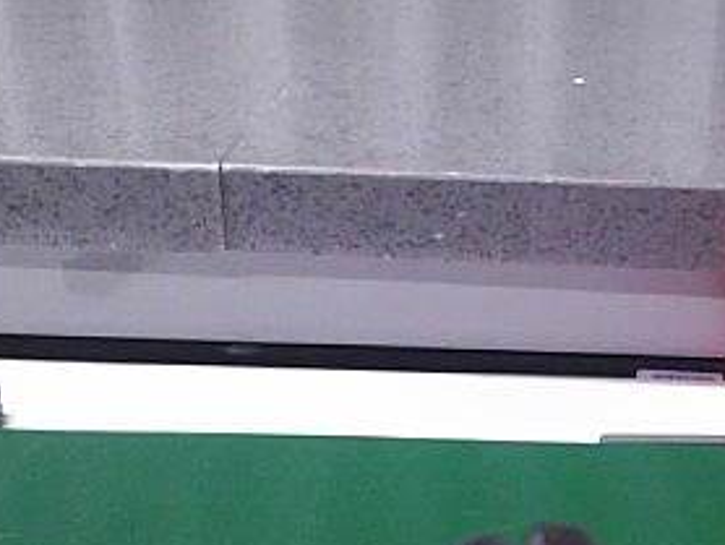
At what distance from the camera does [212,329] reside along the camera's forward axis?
0.581 metres

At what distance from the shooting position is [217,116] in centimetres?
59.0

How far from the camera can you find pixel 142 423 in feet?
1.746

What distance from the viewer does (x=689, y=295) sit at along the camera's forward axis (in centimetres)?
54.0

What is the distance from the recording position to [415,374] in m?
0.564

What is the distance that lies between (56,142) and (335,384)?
154 mm

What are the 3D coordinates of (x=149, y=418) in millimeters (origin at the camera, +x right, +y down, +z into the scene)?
(-85, 59, 536)

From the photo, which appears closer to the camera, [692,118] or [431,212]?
[431,212]

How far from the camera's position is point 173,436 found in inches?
15.17

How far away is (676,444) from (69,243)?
288mm

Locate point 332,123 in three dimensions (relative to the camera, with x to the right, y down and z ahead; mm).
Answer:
(-13, -67, 581)

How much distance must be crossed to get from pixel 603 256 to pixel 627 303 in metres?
0.034

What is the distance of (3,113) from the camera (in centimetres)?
59.5

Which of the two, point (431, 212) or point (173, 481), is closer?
point (173, 481)

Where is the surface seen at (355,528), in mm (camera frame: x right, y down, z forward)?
(-2, 67, 340)

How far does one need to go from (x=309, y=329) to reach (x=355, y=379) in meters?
0.033

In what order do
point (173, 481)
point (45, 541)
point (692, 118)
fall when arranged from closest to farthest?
point (45, 541) → point (173, 481) → point (692, 118)

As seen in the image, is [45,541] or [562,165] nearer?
[45,541]

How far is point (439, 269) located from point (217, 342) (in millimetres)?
107

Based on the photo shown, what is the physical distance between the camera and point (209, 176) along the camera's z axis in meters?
0.532

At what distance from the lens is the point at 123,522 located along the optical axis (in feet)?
1.136

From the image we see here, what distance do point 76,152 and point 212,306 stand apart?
8.7 centimetres

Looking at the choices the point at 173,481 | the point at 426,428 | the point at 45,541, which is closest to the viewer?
the point at 45,541
